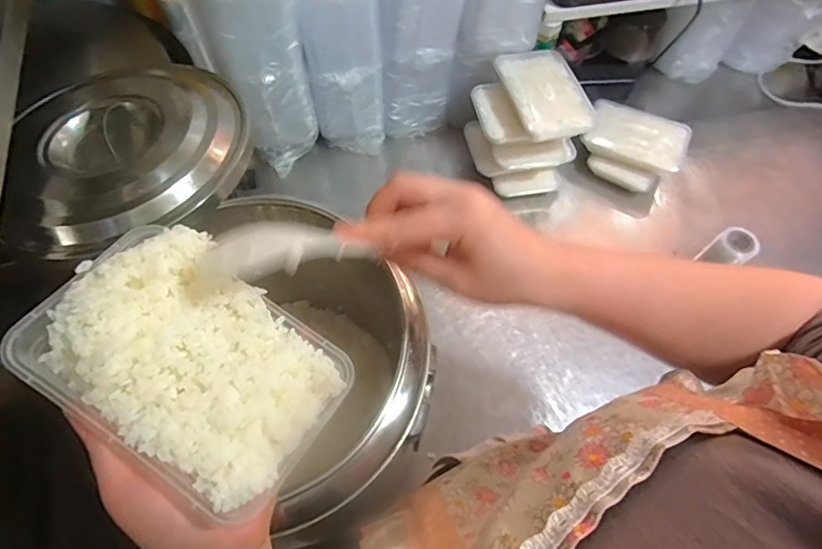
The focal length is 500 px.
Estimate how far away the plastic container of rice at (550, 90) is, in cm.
75.6
